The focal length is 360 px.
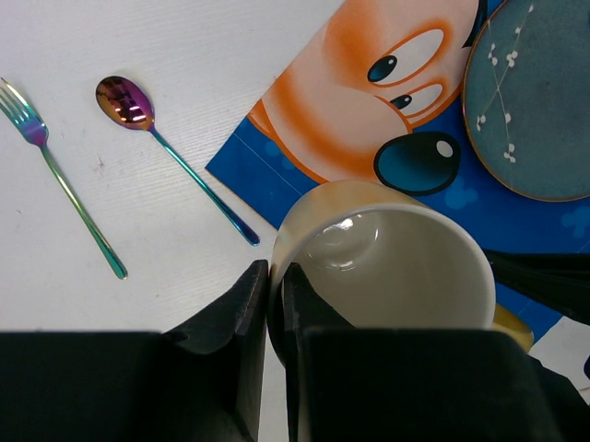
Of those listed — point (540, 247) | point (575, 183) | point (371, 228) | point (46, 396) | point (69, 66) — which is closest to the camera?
point (46, 396)

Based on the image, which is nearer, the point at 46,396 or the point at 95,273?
the point at 46,396

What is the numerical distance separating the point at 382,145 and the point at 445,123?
6.7 centimetres

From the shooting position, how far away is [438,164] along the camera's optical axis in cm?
36.8

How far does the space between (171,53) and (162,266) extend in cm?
20.8

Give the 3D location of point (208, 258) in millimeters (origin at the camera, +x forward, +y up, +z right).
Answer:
(374, -33, -86)

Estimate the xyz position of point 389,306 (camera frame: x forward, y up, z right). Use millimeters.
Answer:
(186, -41, 51)

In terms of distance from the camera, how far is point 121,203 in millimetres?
358

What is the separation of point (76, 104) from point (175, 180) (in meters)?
0.114

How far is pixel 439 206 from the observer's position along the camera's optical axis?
0.378m

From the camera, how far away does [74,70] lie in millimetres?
333

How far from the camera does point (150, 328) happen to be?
38.5 cm

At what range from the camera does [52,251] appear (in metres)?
0.363

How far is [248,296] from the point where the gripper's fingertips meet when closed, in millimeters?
47

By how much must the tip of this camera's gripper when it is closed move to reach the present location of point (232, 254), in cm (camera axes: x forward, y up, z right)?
(22.6, -1.2, -5.5)

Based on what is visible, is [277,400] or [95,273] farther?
[277,400]

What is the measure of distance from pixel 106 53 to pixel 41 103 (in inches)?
3.09

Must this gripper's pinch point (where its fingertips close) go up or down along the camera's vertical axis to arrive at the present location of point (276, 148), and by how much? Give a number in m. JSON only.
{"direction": "up", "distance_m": 0.094}

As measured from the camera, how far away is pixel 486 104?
35.0 cm

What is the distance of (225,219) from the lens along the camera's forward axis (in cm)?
36.8

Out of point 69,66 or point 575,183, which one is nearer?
point 69,66

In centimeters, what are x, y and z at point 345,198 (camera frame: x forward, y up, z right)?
(13.1, 1.0, 1.9)

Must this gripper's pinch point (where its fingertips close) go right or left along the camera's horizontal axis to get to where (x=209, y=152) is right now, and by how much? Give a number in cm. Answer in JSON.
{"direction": "left", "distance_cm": 7.5}

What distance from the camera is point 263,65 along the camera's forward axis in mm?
343

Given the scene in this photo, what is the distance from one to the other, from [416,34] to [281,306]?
0.330m

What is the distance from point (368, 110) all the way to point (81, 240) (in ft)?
1.039

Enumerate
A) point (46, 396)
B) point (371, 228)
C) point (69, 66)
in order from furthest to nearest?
point (69, 66), point (371, 228), point (46, 396)
